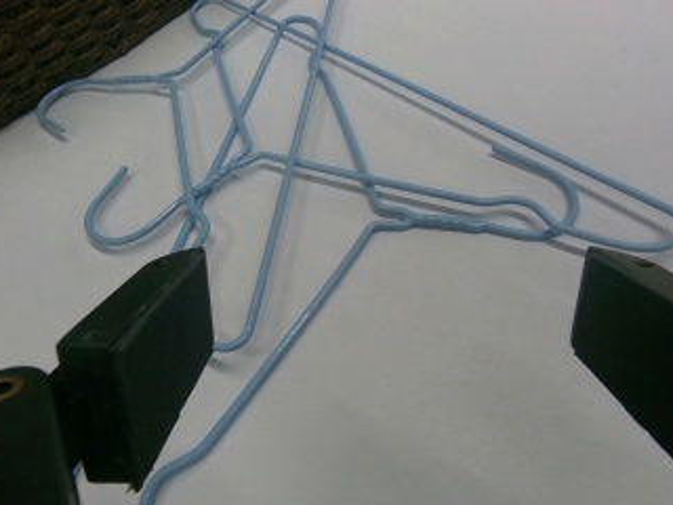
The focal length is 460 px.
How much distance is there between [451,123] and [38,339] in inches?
9.66

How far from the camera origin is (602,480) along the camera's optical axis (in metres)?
0.152

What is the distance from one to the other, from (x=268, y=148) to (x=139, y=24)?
18.5 centimetres

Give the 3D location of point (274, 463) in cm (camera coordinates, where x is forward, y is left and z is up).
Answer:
(17.1, 2.3, -7.9)

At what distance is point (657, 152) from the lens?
0.234 meters

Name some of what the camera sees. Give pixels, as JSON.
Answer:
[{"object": "hangers", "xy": [364, 179]}]

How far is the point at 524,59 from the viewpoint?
0.970 feet

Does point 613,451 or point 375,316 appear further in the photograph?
point 375,316

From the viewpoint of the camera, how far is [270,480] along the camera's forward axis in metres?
0.168

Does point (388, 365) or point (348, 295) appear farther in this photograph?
point (348, 295)

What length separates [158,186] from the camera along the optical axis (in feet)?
0.885

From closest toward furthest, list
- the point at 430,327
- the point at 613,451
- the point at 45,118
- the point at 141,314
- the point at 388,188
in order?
the point at 141,314, the point at 613,451, the point at 430,327, the point at 388,188, the point at 45,118

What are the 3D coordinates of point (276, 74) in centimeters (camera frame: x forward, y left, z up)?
(32.0, 4.2, 12.4)

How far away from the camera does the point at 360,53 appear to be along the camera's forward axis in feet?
1.058

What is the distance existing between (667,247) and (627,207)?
27 mm

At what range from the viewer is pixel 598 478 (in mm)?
152

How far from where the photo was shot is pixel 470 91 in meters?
0.283
